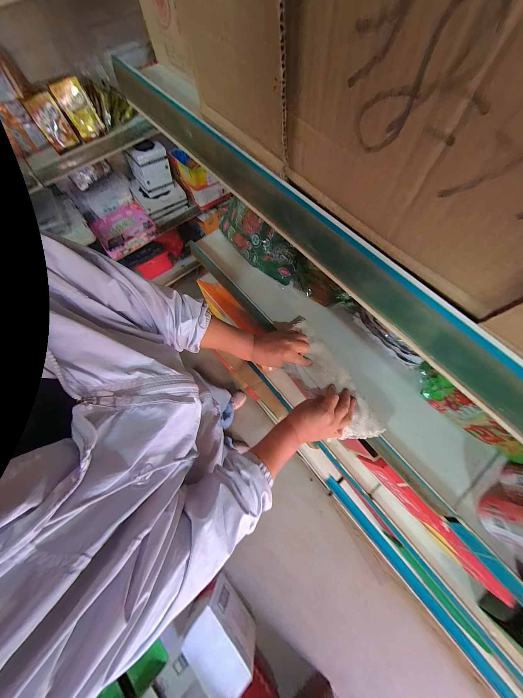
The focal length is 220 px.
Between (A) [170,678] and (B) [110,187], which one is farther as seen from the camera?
(B) [110,187]

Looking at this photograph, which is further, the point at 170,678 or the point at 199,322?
the point at 170,678

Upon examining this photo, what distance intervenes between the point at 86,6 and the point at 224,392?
139.1 cm

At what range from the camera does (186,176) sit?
1137 millimetres

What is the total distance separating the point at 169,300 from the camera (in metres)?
0.362

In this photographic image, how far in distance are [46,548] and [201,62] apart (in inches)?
18.66

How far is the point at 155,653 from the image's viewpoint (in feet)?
2.261

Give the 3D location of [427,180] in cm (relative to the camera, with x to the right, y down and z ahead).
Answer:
(10.7, -10.9, 14.4)

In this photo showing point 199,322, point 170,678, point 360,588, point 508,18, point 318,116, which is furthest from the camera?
point 360,588

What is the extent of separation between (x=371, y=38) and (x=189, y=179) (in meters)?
1.304

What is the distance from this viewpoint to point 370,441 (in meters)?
0.472

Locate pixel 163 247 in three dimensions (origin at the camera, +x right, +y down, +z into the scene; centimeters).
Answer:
(-58.9, -60.5, 133.4)

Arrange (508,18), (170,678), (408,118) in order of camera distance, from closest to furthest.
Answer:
(508,18) < (408,118) < (170,678)

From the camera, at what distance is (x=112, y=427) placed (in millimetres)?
220

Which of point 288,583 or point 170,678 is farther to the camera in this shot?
point 288,583

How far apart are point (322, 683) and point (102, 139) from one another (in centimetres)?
234.6

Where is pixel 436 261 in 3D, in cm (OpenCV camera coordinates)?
(13.7, -6.8, 17.4)

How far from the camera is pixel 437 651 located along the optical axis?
850 millimetres

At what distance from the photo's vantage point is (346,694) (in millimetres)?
900

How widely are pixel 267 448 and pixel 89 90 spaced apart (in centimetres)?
148.5

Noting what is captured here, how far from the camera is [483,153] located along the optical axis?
118 millimetres

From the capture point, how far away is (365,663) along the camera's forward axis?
909 millimetres

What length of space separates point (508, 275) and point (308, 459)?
1.058m
